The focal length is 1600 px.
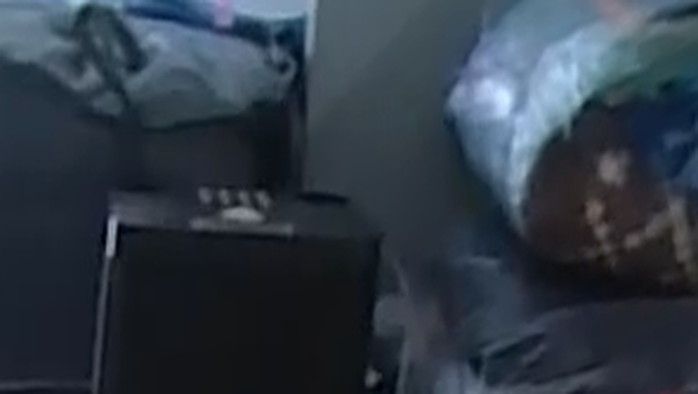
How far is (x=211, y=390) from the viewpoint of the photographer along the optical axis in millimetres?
1016

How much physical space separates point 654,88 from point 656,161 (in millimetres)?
45

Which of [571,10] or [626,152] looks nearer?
[626,152]

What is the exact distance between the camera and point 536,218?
91.6 cm

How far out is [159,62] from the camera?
3.612 feet

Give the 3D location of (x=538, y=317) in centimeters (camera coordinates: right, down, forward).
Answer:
(11.2, 7.1, 94.0)

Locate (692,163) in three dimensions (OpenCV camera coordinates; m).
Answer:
(0.191, -0.018, 0.879)

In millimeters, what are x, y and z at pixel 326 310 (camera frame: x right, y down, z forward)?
(-13, 69, 981)

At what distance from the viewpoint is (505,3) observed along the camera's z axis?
1.065 meters

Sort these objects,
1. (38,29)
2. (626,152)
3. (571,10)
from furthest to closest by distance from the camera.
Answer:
(38,29)
(571,10)
(626,152)

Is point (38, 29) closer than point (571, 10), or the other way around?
point (571, 10)

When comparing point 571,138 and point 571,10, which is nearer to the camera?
point 571,138

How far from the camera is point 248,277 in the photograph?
93.7 centimetres

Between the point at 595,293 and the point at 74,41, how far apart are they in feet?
1.351

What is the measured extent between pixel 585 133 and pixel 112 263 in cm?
27.4

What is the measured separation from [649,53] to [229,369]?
326 mm

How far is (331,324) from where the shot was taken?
0.994 meters

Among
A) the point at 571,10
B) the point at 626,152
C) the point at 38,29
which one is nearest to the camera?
the point at 626,152

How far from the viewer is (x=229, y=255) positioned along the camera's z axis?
92.1 cm

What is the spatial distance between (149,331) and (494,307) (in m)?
0.208

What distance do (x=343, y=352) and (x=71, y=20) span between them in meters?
0.305

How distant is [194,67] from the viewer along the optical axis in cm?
110.7

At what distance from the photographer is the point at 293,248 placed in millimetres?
938
